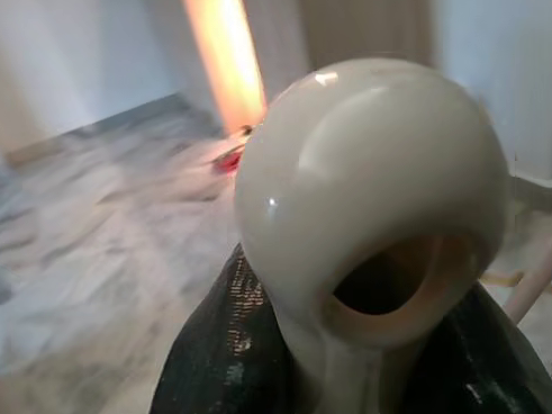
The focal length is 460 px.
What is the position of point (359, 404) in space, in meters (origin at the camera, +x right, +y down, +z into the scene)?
(0.012, 0.029, 0.066)

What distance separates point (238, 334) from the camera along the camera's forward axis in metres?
0.06

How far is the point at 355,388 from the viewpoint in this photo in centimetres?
6.3

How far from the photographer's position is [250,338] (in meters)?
0.06

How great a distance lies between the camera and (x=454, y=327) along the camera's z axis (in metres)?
0.06

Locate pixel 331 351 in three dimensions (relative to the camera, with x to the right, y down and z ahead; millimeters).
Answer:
(7, 19, 59)

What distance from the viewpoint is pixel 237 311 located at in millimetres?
63

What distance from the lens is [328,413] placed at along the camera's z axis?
70 millimetres

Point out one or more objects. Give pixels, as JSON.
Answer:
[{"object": "cream dustpan handle", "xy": [372, 204]}]

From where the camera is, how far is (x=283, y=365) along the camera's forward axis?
0.205 feet

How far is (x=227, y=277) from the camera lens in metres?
0.07
